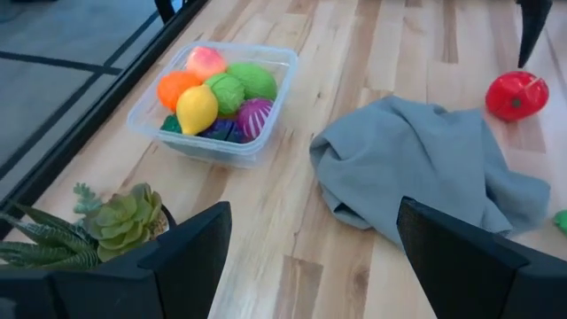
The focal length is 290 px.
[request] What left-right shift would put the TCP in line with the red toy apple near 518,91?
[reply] 256 millimeters to the right
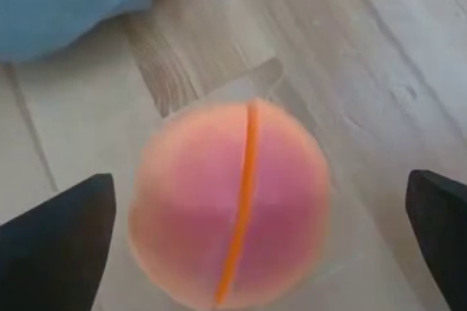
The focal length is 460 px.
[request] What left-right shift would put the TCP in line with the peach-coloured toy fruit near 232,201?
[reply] 8 millimeters to the left
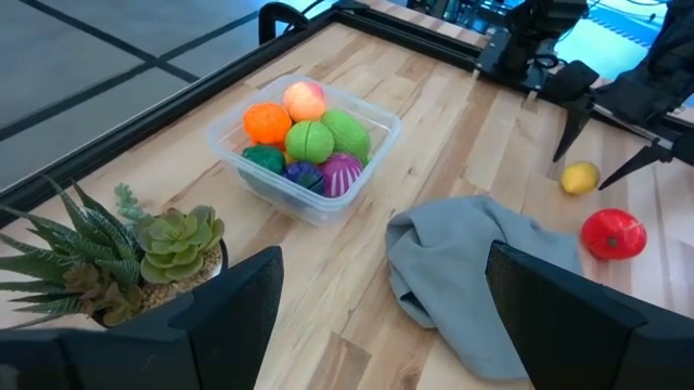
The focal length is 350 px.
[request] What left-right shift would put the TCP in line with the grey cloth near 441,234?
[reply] 76 millimeters to the right
